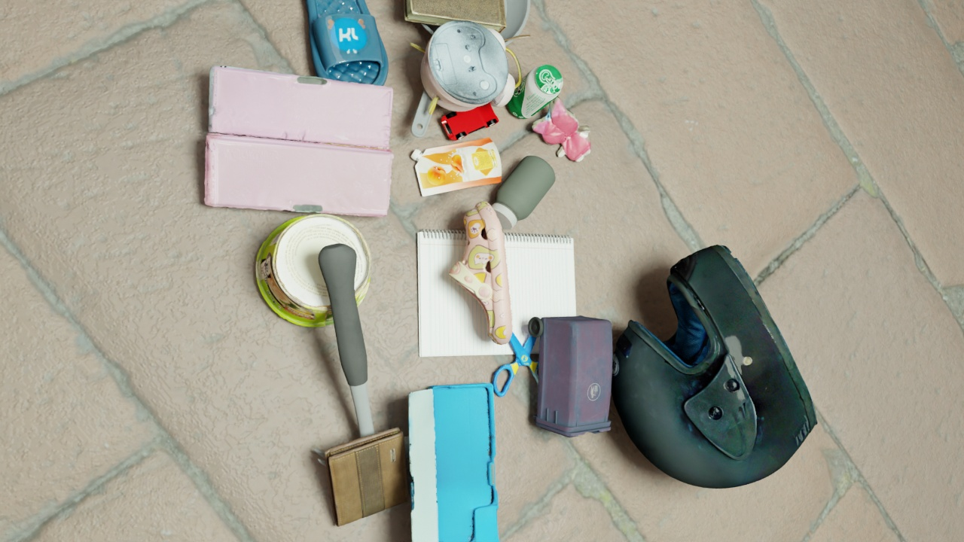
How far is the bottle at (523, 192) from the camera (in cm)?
100.7
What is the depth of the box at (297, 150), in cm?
88.1
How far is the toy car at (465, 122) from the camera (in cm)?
101.2
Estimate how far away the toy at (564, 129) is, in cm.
106.0
